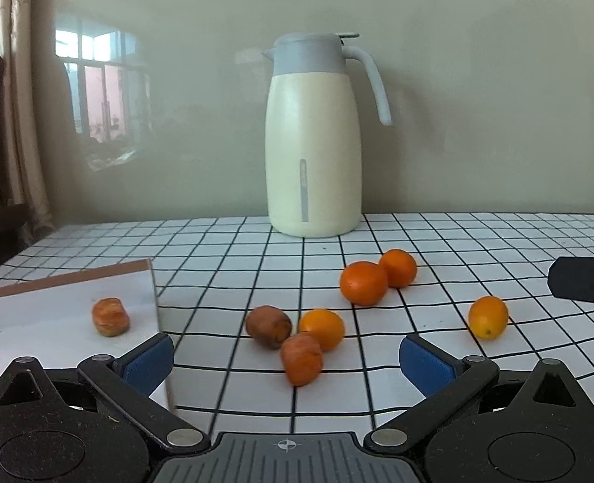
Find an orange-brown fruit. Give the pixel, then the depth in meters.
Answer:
(301, 358), 0.205 meters

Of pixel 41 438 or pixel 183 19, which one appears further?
pixel 183 19

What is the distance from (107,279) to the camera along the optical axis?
0.920ft

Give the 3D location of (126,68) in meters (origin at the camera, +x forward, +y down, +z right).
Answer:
(0.513, -0.312, -0.300)

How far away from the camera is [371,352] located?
240 mm

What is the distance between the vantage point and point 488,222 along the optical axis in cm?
49.5

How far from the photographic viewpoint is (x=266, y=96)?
0.528 m

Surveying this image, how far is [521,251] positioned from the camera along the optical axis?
39.0 centimetres

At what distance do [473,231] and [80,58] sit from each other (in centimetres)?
74.7

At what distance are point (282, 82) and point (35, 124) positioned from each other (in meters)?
0.541

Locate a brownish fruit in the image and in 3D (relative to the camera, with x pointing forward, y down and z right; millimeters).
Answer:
(110, 316), at (251, 61, -152)

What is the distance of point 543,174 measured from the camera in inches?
21.23

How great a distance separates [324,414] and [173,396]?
9.8 cm

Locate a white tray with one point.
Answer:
(31,350)

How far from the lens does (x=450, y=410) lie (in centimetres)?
6.7

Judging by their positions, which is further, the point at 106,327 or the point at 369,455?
the point at 106,327

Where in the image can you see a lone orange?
(488,317)

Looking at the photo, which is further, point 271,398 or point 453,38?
point 453,38

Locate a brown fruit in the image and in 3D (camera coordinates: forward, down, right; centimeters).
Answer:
(269, 327), at (24.0, 6.0, -2.0)

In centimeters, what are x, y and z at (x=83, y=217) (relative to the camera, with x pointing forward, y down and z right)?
(60.8, -5.3, -43.2)

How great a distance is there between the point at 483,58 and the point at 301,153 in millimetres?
387

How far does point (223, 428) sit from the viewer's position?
0.178 metres

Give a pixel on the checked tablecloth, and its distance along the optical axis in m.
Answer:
(450,248), 0.410 m
